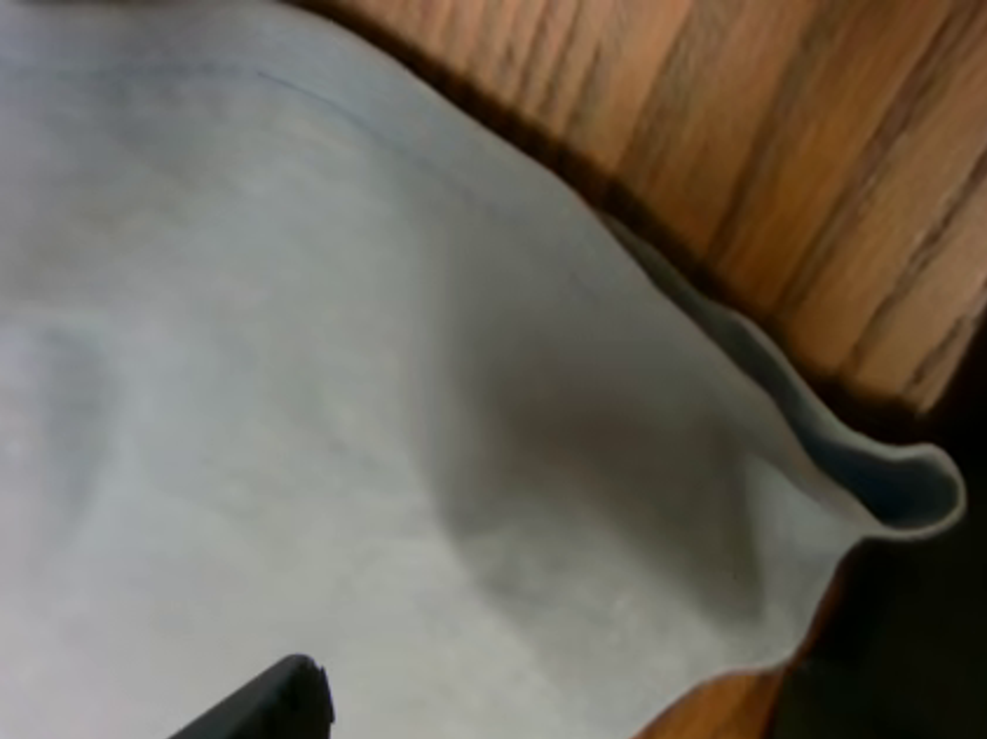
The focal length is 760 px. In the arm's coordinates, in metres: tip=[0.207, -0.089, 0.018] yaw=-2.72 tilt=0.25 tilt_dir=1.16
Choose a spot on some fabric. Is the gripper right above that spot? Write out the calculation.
Fabric: at (268, 390)
Going straight down, the gripper lands at: (587, 536)
Gap right in the picture ≈ -0.050 m
Gap up in the picture ≈ 0.019 m
Picture right, in the arm's axes = (cos(yaw), sin(yaw)) = (cos(-2.72), sin(-2.72)) = (-0.912, -0.409)
Picture up, in the arm's axes = (-sin(yaw), cos(yaw)) = (0.409, -0.912)
Move = gap right * picture right + gap up * picture up = -0.050 * (-0.912, -0.409) + 0.019 * (0.409, -0.912) = (0.053, 0.003) m
Target = tip + move = (0.207, -0.089) + (0.053, 0.003) = (0.260, -0.086) m
Length of the move = sqrt(0.053^2 + 0.003^2) = 0.053 m
Lined up (within 0.02 m)? 0.053 >= 0.02, so no
